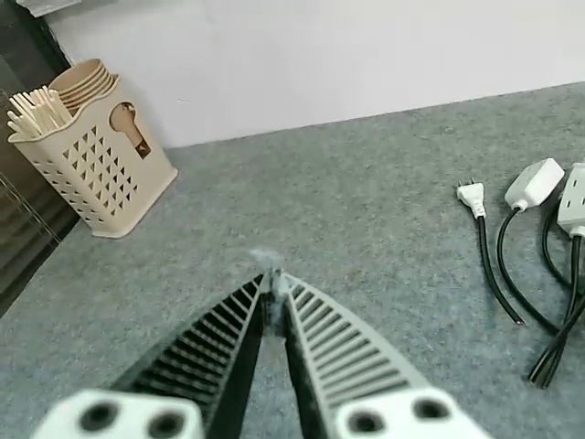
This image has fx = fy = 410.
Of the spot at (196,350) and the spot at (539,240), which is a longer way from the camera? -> The spot at (539,240) is farther.
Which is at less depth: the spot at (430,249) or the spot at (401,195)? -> I'd say the spot at (430,249).
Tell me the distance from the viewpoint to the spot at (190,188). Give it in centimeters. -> 58.2 cm or so.
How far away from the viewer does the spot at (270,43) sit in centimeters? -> I'd estimate 53.5 cm.
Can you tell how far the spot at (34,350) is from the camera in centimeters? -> Depth: 43.4 cm.
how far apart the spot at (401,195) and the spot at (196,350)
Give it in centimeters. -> Approximately 37.5 cm.
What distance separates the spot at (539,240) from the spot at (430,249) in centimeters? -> Close to 8.6 cm.
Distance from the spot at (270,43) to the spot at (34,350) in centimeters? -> roughly 44.9 cm
